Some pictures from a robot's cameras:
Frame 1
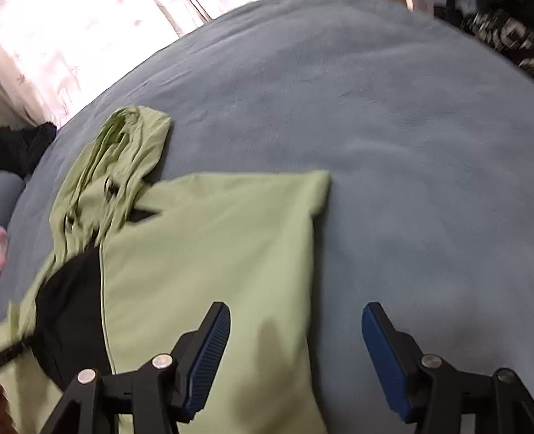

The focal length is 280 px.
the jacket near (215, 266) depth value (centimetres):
21.4
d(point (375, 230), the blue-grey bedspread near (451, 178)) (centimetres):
7.8
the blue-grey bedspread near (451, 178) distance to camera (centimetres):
17.7
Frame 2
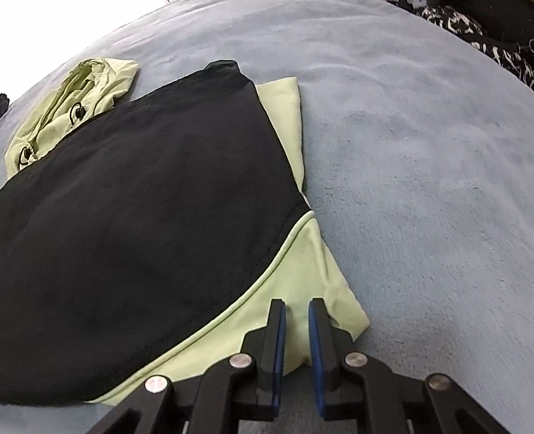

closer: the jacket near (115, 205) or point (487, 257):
point (487, 257)
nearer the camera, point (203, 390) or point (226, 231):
point (203, 390)
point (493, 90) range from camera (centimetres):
19.7
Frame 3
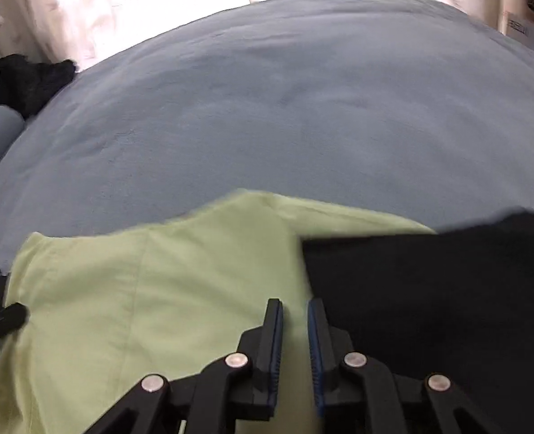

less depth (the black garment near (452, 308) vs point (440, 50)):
black garment near (452, 308)
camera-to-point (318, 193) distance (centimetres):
16.7
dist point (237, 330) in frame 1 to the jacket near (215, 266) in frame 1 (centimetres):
6.3
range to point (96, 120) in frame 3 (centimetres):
35.9
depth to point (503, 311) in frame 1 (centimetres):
11.1
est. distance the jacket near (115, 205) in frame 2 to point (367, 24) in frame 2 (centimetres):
42.5
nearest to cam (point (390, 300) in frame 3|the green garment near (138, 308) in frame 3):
point (390, 300) in frame 3
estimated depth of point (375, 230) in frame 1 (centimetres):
18.3
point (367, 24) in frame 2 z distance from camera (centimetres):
33.2
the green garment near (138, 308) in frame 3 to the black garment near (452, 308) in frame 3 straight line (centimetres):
15.1
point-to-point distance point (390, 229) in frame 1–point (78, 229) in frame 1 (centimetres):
42.3
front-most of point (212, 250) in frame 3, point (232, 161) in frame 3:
point (212, 250) in frame 3
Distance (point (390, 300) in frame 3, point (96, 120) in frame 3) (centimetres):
45.8
